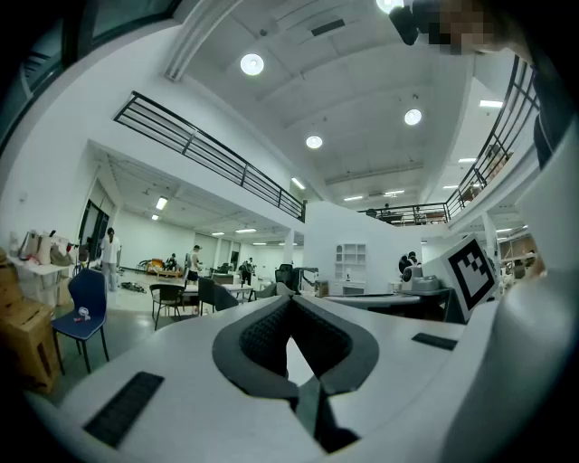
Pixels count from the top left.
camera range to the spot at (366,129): 4474 mm
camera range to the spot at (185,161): 2222 mm
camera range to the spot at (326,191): 8518 mm
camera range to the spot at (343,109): 3950 mm
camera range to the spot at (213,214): 4692 mm
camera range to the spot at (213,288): 1841 mm
